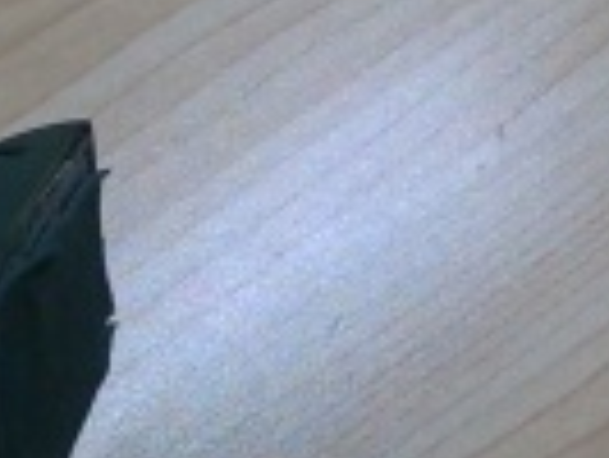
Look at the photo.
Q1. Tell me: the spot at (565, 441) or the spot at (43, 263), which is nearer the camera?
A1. spot at (43, 263)

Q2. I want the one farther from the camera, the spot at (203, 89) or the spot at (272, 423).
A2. spot at (203, 89)

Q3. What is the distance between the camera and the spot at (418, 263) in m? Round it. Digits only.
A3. 0.16

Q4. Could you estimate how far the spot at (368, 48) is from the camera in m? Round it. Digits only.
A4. 0.18

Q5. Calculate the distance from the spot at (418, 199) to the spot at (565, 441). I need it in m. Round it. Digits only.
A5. 0.05

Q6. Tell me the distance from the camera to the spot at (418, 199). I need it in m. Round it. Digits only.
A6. 0.17

